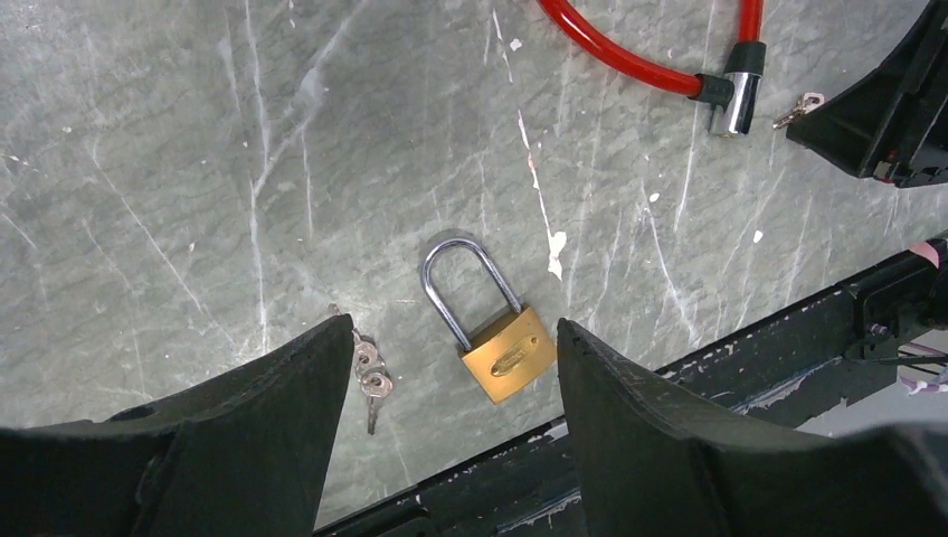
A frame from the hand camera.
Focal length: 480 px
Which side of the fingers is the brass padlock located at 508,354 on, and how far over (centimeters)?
2.8 centimeters right, roughly.
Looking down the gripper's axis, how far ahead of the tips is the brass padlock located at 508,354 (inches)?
Still 3.0 inches.
